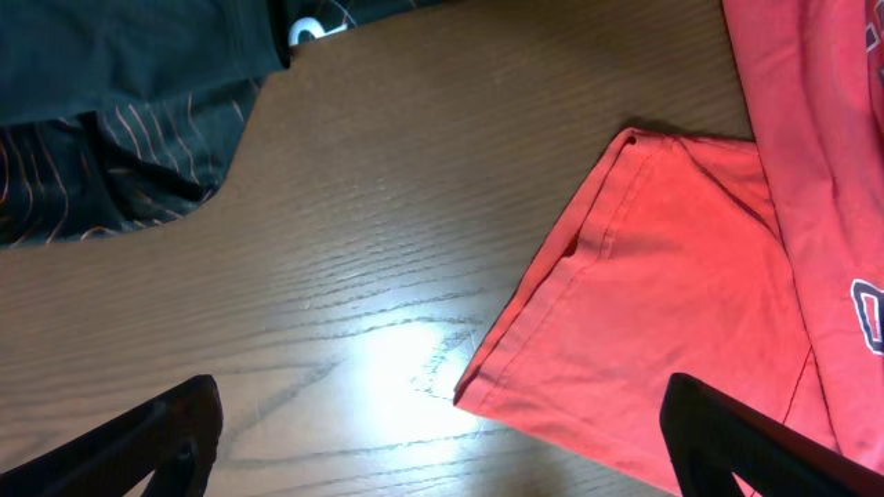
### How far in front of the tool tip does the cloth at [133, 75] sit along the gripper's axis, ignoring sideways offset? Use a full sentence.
Along where the gripper points, the separation between its tips and the cloth at [133, 75] is 17.2 cm.

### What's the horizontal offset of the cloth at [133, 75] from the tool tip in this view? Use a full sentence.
The lateral offset of the cloth at [133, 75] from the gripper fingertips is 15.8 cm left.

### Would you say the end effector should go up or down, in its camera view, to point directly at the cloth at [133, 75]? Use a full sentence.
From the wrist cam's viewpoint, getting the tool on the cloth at [133, 75] means going up.

